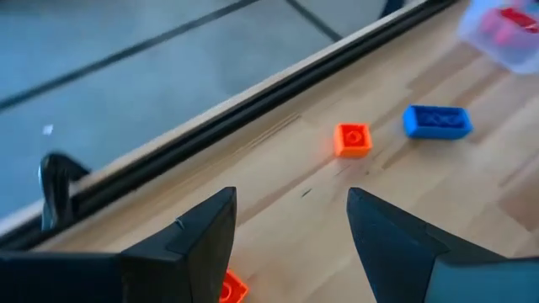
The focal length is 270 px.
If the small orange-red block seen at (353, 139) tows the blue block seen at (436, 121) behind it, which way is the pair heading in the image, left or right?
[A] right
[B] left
B
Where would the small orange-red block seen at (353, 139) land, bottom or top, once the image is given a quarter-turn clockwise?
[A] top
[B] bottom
B
